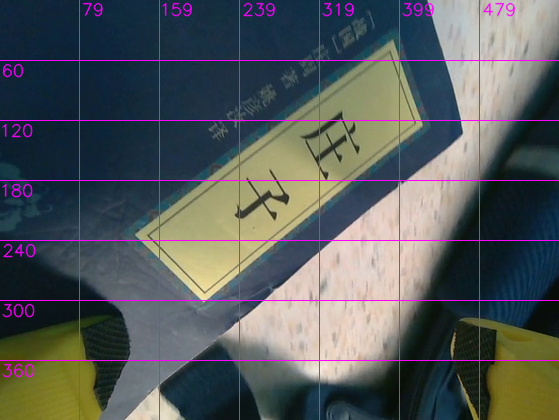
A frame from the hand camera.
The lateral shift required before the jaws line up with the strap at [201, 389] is 29 mm to the left.
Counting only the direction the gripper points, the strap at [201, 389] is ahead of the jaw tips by 10 mm.
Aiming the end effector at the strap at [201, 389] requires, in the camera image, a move down.
